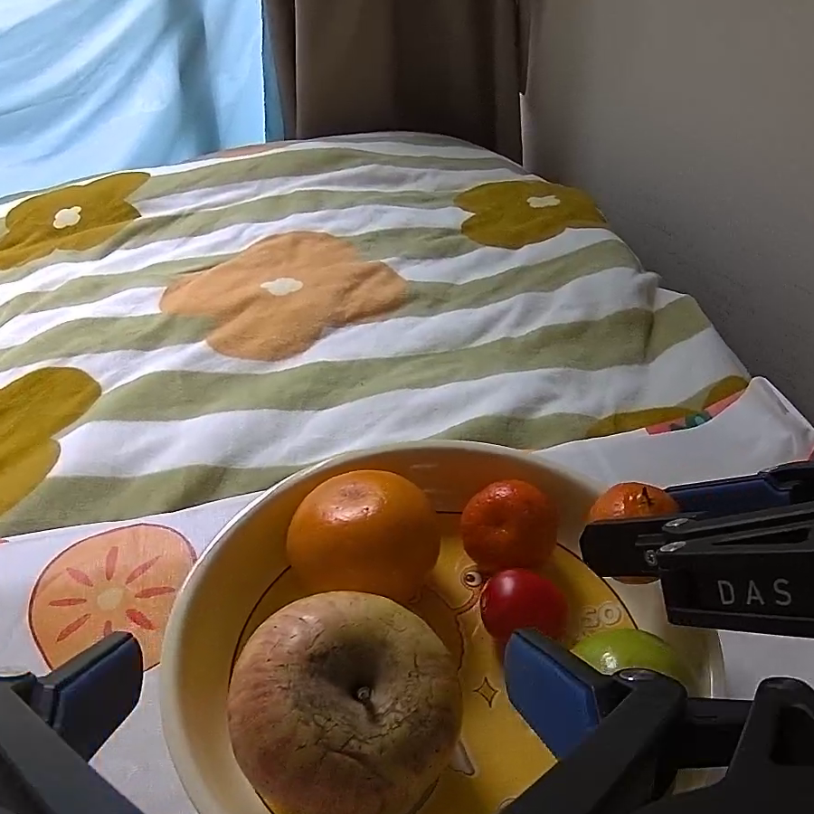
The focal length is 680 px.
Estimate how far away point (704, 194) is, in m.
0.82
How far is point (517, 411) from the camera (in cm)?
60.7
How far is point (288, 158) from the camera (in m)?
1.05
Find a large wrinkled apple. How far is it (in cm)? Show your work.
Position in the image: (342, 691)
Endpoints: (228, 709), (461, 709)
Size in pixels = 461 − 228 = 233 px
True size ≈ 6.8 cm
Distance from the camera = focal length × true size ÷ size in pixels = 680 × 6.8 ÷ 233 = 19.8 cm
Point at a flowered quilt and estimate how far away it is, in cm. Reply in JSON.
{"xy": [126, 344], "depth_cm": 73.5}
